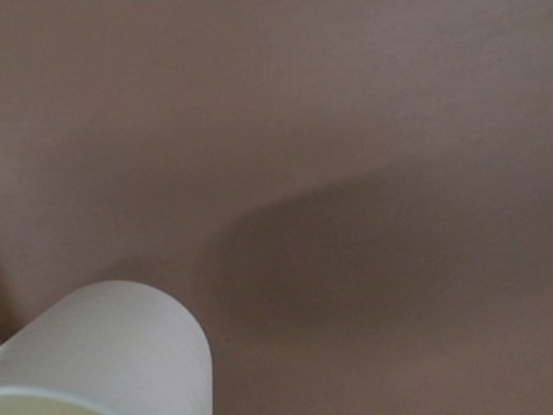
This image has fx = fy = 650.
What's the depth to point <234, 20> (inches)? -> 10.0 inches
Estimate how far point <474, 163> lies from point <234, 20> in the physical scene. (Unit: inches) -> 4.3 inches
Compare the depth of point <181, 102> and point <148, 354>; which is closer to the camera? -> point <148, 354>
